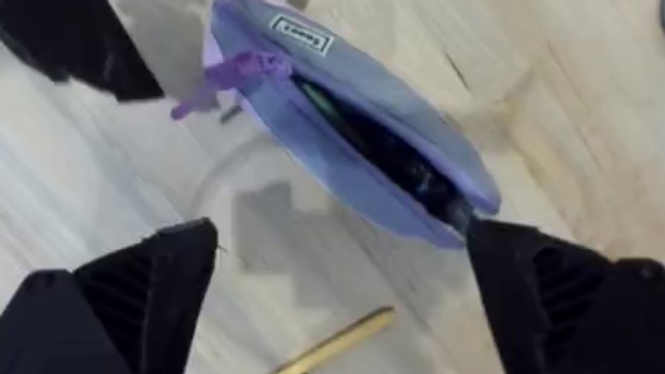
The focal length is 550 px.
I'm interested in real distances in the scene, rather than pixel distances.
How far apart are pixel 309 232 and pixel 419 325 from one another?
0.373 ft

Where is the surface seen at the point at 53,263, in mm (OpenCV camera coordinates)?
(-208, 57, 412)

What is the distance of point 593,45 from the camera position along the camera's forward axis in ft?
1.329

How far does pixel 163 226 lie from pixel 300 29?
17.9cm

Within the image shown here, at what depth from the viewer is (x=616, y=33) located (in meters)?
0.404

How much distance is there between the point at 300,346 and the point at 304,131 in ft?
0.626

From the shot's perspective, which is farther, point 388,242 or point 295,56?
point 388,242

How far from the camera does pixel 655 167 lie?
1.374ft

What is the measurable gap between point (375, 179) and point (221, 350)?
205mm

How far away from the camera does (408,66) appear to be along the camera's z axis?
40.2cm

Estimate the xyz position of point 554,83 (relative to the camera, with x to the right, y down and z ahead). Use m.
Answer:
(0.164, -0.077, 0.407)

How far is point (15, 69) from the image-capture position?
0.393 m

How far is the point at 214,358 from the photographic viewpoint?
426 millimetres

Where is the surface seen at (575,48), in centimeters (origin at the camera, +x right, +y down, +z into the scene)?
(17.9, -10.2, 40.5)

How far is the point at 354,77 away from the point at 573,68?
0.190 metres

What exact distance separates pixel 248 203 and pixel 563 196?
23.9 cm

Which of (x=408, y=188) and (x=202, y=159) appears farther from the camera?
(x=202, y=159)

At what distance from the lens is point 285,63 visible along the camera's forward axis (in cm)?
30.0

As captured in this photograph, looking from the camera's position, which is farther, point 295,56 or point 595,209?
point 595,209

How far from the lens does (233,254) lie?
416 mm

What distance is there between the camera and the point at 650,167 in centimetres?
41.9
